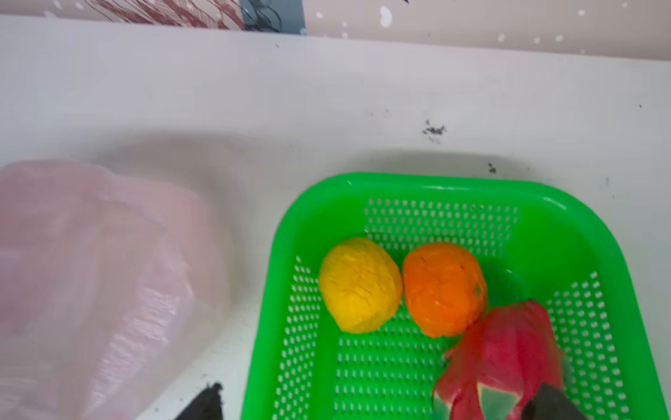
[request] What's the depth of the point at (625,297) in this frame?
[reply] It's roughly 28 cm from the lens.
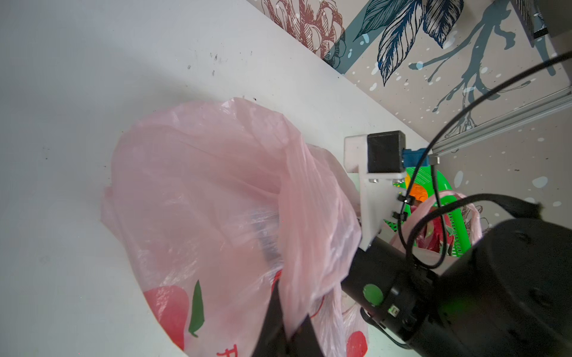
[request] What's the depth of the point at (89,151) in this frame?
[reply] It's roughly 23 cm from the lens.
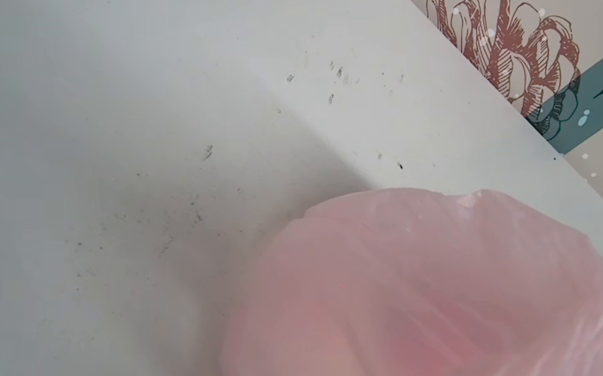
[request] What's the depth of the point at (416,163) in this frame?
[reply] It's roughly 40 cm from the lens.
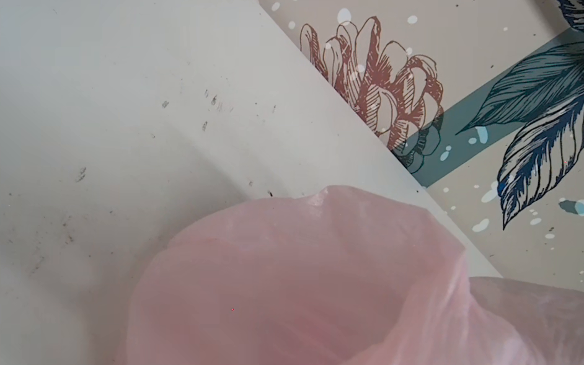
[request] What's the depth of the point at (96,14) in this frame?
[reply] It's roughly 33 cm from the lens.
